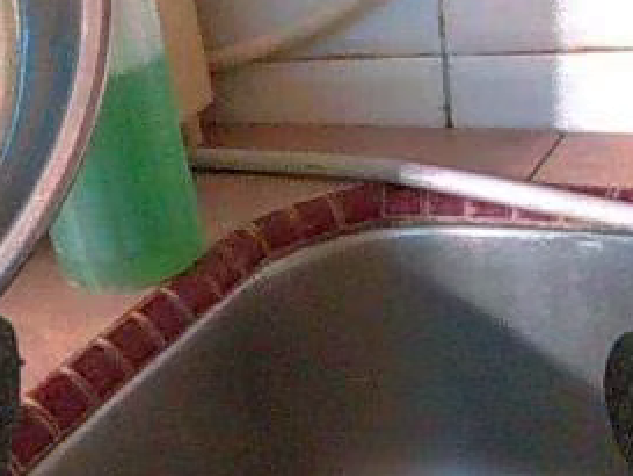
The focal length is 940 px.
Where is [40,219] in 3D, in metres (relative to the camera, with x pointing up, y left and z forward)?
(0.003, 0.049, 0.162)

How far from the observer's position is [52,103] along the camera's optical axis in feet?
0.566

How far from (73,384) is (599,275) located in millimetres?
205

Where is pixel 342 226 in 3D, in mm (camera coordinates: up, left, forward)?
(5, -10, 407)

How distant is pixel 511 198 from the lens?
38.7cm

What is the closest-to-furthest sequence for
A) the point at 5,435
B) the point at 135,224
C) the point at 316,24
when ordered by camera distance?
the point at 5,435, the point at 135,224, the point at 316,24

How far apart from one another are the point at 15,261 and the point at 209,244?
9.05 inches

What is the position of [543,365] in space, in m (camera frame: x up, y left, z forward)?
(-0.054, -0.095, 0.399)

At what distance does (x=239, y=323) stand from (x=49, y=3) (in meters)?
0.210

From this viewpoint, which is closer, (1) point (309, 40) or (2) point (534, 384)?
(2) point (534, 384)

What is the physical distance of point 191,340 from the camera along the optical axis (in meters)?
0.350

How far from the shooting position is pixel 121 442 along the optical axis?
12.39 inches

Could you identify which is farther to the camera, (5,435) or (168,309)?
(168,309)

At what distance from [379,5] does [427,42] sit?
3.0 centimetres

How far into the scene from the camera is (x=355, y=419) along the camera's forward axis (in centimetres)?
42.0

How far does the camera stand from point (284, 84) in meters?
0.504

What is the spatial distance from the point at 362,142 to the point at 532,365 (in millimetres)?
140

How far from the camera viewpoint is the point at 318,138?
1.590ft

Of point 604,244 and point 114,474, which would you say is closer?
point 114,474

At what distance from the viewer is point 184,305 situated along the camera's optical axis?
1.171 feet

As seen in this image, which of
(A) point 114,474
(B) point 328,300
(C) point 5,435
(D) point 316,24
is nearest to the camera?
(C) point 5,435

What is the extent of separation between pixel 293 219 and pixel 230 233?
2.9cm

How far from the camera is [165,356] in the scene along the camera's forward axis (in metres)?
0.338
